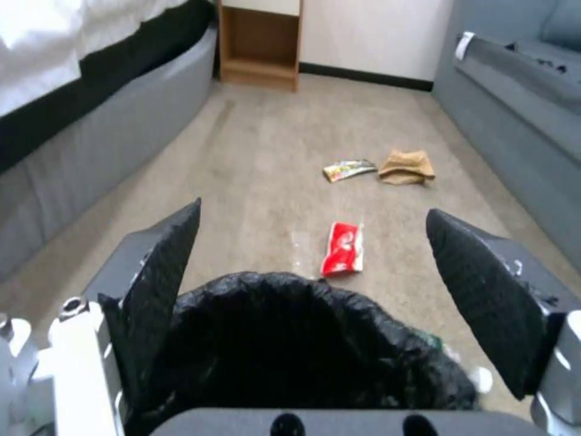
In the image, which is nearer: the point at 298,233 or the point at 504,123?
the point at 298,233

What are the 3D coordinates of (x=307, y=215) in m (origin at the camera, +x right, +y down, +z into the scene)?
(0.045, -0.001, 0.822)

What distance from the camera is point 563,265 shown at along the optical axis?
0.793 m

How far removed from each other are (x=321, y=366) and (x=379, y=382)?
5.2 cm

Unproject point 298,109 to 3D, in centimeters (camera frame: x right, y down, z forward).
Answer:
(3.3, -36.7, 135.9)

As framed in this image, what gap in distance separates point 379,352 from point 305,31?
66.41 inches

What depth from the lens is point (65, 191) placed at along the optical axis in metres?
0.660

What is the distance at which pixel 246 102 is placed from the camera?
1348mm

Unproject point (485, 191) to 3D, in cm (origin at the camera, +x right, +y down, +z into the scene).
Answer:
(67.5, -6.4, 102.1)

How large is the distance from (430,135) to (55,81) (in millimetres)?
1313

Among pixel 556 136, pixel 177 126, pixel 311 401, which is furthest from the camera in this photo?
pixel 177 126

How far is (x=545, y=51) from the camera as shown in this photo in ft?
3.636

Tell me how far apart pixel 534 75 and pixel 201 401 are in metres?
1.185

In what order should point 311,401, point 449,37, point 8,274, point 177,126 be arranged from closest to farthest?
point 311,401, point 8,274, point 177,126, point 449,37

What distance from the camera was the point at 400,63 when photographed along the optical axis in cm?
172.6

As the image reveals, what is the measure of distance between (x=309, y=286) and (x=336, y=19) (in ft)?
5.448

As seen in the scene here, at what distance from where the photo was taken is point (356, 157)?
1.100m

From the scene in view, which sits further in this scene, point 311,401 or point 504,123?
point 504,123

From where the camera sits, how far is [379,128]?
4.315 ft

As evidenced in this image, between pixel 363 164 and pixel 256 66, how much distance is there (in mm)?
784

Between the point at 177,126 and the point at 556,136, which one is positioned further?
the point at 177,126

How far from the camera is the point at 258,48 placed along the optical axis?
164.8cm

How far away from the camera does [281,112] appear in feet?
4.283
